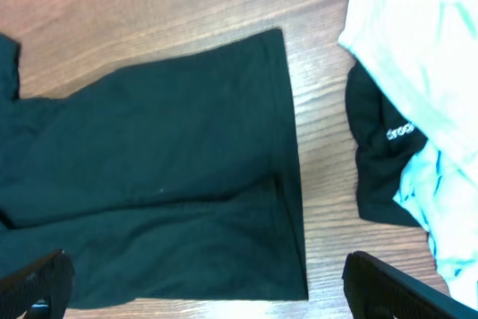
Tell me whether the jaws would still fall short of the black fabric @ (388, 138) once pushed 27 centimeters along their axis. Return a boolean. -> False
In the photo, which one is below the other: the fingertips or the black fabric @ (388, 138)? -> The fingertips
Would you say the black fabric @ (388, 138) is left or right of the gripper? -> Right
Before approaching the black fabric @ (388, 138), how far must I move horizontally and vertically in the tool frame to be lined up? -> Right: 17.7 centimeters / down: 2.8 centimeters
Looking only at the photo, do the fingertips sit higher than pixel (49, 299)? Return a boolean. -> True
